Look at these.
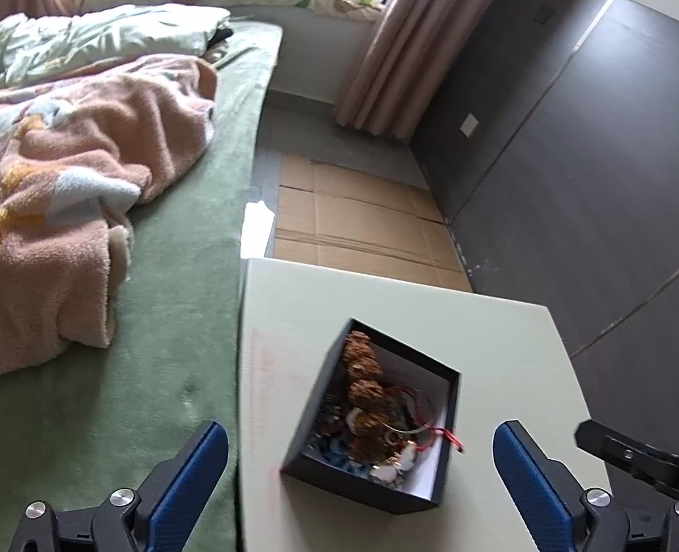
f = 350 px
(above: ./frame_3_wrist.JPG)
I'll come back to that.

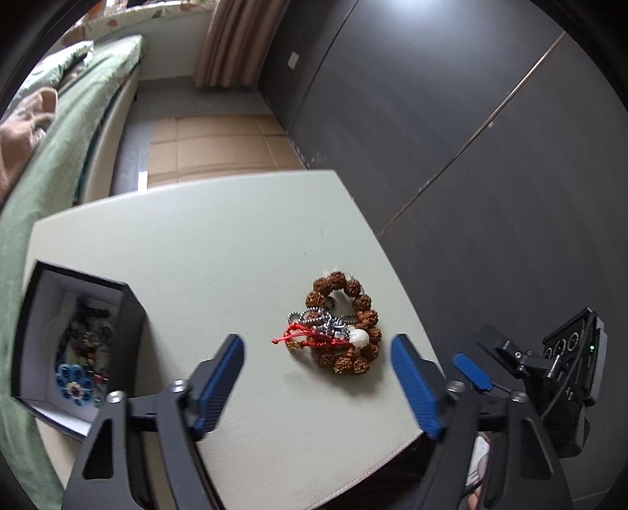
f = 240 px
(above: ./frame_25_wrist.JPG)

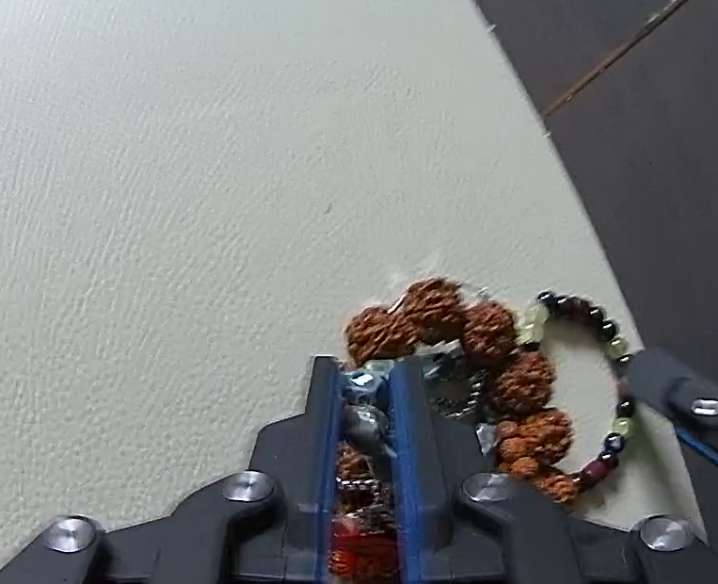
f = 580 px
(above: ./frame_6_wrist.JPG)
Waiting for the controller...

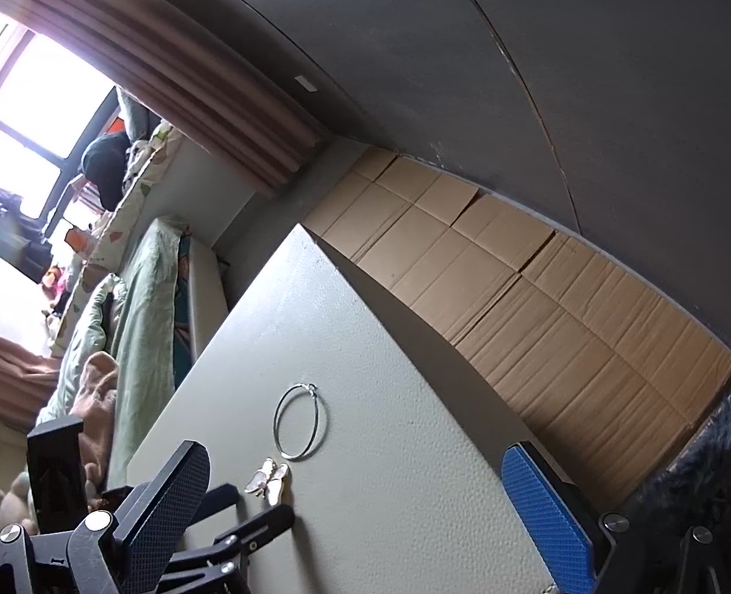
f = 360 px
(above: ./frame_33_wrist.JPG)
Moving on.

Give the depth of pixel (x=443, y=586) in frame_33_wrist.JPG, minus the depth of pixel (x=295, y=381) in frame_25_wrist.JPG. -82 mm
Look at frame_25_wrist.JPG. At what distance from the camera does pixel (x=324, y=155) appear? 899 mm
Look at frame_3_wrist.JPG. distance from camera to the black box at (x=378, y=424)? 193 mm
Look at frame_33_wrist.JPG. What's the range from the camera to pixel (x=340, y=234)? 1178 mm
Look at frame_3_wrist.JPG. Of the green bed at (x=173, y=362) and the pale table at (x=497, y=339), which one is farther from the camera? the pale table
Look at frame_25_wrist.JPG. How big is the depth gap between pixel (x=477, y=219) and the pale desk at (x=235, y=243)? 233 mm
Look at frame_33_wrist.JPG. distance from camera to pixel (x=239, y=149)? 1450 mm
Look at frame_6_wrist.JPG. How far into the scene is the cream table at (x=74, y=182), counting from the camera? 146 mm
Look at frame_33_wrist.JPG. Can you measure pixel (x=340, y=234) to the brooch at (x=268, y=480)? 1018 mm
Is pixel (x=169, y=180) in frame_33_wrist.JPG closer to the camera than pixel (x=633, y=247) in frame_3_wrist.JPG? nope
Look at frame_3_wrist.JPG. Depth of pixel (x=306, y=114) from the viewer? 1653 mm
